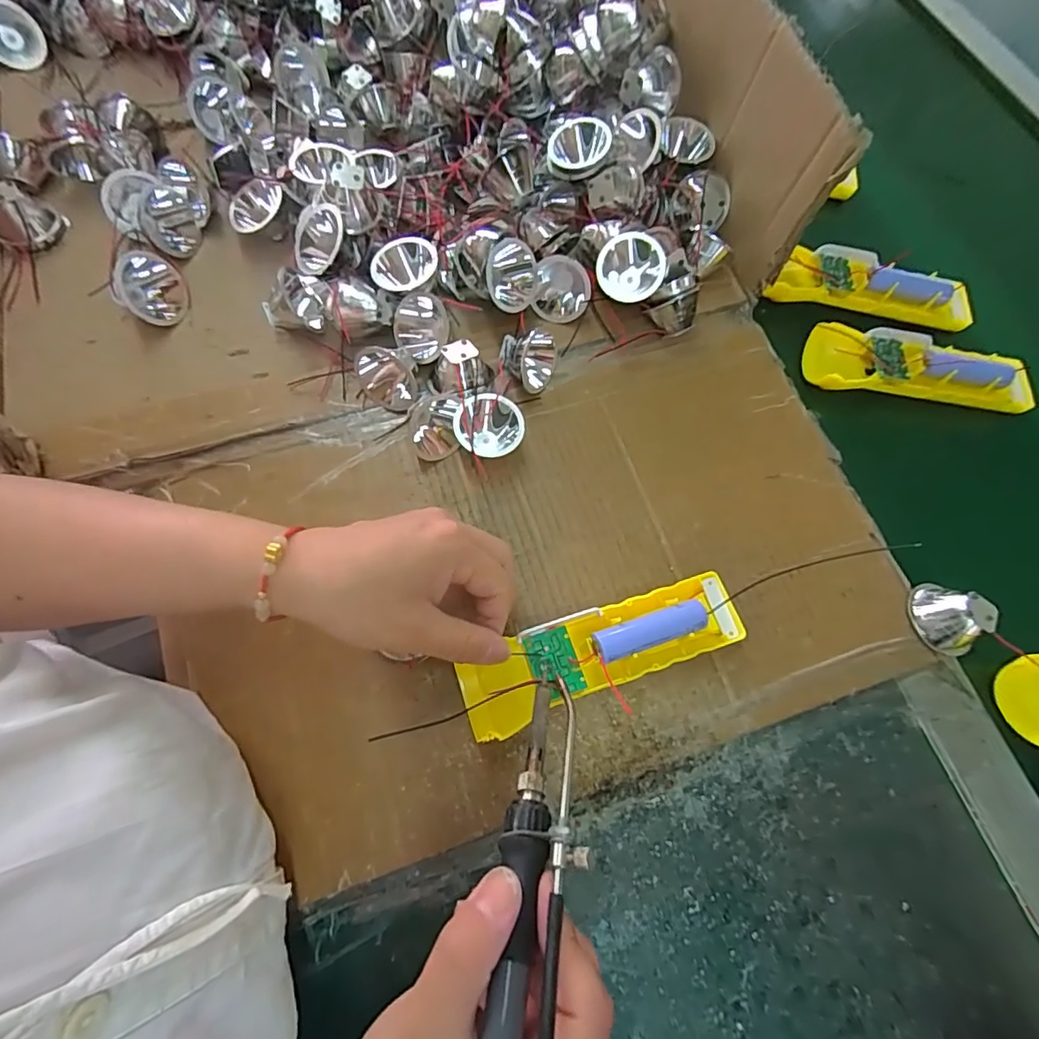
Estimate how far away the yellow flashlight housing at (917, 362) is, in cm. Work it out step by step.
Edge pixels: (802, 352), (1030, 381)
Real span ≈ 16.4 cm
Apparent span = √((1030 − 802)² + (381 − 352)²) = 230 px
Focal length ≈ 530 px
Depth = focal length × real span / apparent span = 530 × 16.4 / 230 = 37.8 cm
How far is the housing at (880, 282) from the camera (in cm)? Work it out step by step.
Edge pixels: (768, 286), (972, 320)
Real span ≈ 15.7 cm
Apparent span = √((972 − 768)² + (320 − 286)²) = 207 px
Depth = focal length × real span / apparent span = 530 × 15.7 / 207 = 40.2 cm
